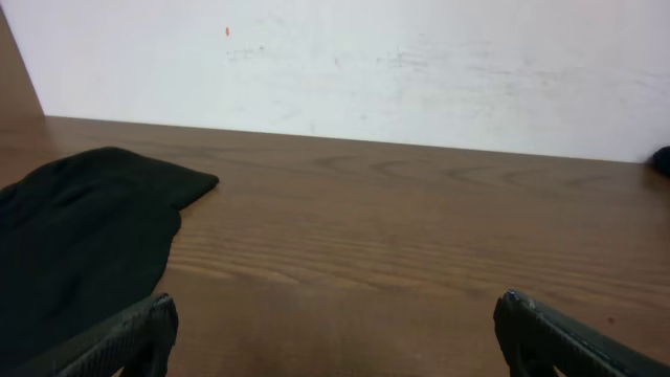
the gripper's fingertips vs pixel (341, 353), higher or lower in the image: higher
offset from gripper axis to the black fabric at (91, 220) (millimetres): left: 267 and down: 119
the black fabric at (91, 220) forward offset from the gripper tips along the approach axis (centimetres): 24
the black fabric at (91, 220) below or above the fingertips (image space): above
